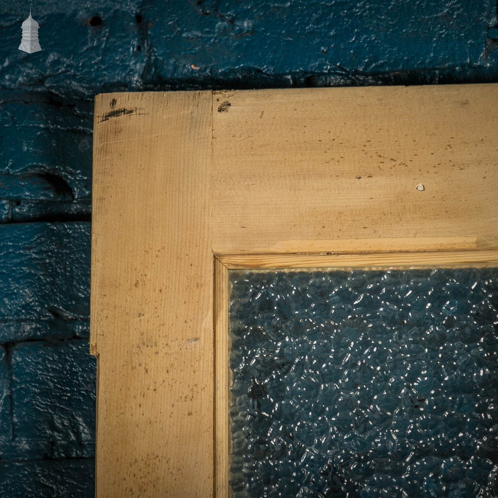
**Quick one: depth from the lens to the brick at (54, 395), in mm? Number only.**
433

